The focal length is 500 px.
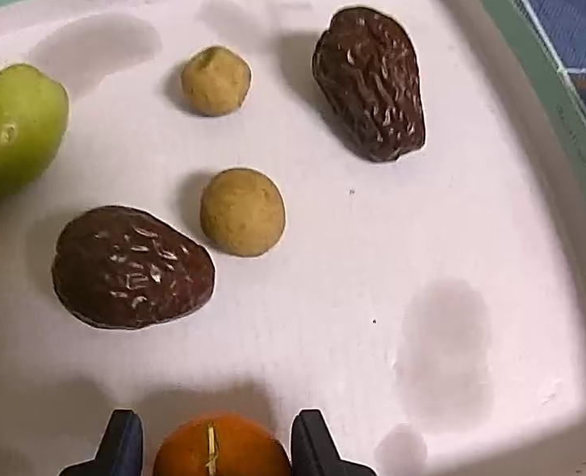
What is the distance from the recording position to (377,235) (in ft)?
0.524

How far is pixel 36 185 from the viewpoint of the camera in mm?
157

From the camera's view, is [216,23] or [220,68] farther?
[216,23]

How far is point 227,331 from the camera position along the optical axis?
0.143 m

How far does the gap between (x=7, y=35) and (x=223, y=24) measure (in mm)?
100

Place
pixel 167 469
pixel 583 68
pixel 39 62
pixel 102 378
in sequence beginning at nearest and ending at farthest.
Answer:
pixel 167 469
pixel 102 378
pixel 39 62
pixel 583 68

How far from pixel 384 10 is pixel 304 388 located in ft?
0.545

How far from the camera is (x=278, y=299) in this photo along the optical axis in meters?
0.148

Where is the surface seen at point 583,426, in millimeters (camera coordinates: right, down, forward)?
(103, 60, 140)

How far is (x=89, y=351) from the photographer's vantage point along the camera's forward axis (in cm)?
13.6

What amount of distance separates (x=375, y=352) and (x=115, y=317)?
76 mm

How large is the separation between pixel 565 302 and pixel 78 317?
16.0cm

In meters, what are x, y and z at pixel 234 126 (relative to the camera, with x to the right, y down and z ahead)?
(-0.020, -0.040, 0.172)

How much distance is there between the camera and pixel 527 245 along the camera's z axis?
16.4 centimetres

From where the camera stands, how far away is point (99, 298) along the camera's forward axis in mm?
120

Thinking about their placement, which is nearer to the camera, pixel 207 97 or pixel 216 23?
pixel 207 97

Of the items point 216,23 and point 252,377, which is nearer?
point 252,377

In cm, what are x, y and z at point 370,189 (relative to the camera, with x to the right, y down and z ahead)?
(2.6, -1.7, 16.6)

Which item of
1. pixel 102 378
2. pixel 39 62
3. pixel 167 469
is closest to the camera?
pixel 167 469

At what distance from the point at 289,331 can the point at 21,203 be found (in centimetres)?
10.2

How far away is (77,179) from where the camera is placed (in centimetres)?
15.9

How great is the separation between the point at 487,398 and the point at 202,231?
0.104 metres

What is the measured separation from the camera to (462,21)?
0.207 meters
